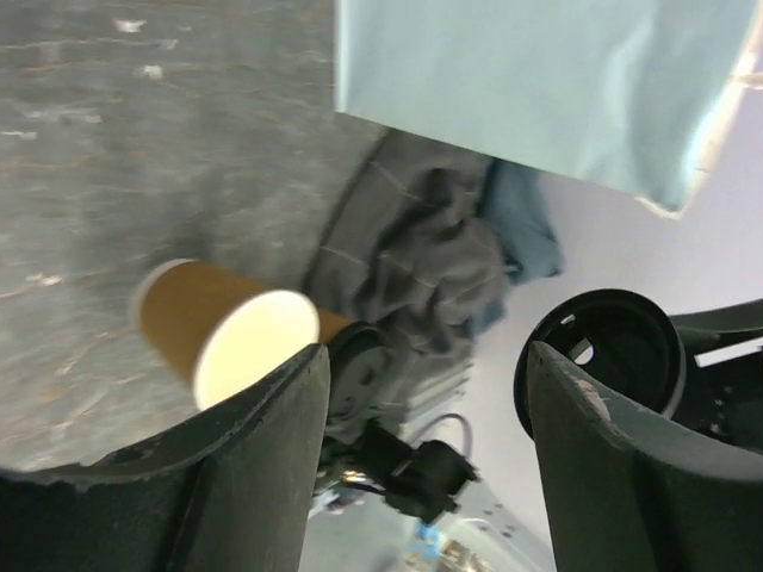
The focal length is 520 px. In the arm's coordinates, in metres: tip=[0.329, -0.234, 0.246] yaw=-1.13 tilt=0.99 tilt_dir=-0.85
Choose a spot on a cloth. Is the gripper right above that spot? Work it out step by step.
Cloth: at (404, 274)
Going straight down, the gripper lands at: (36, 165)
Offset right in the image ≈ 0.245 m
Offset up in the image ≈ -0.200 m
Image right, in the arm's axes = (cos(yaw), sin(yaw)) = (cos(-1.13), sin(-1.13)) = (0.427, -0.904)
Image up, in the arm's axes = (-sin(yaw), cos(yaw)) = (0.904, 0.427)
Move = offset right * image right + offset up * image up = 0.245 * (0.427, -0.904) + (-0.200) * (0.904, 0.427) = (-0.076, -0.307) m
New position = tip + move = (0.329, -0.234) + (-0.076, -0.307) = (0.253, -0.541) m
Distance to move = sqrt((-0.076)^2 + (-0.307)^2) = 0.316 m
Lined up (within 0.02 m)? 0.316 >= 0.02, so no
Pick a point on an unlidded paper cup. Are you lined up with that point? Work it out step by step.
Unlidded paper cup: at (225, 327)
Going straight down, the gripper lands at: (36, 165)
Offset right in the image ≈ 0.021 m
Offset up in the image ≈ -0.079 m
Image right, in the arm's axes = (cos(yaw), sin(yaw)) = (cos(-1.13), sin(-1.13)) = (0.427, -0.904)
Image up, in the arm's axes = (-sin(yaw), cos(yaw)) = (0.904, 0.427)
Move = offset right * image right + offset up * image up = 0.021 * (0.427, -0.904) + (-0.079) * (0.904, 0.427) = (-0.062, -0.053) m
New position = tip + move = (0.329, -0.234) + (-0.062, -0.053) = (0.267, -0.287) m
Distance to move = sqrt((-0.062)^2 + (-0.053)^2) = 0.082 m
Lined up (within 0.02 m)? 0.082 >= 0.02, so no
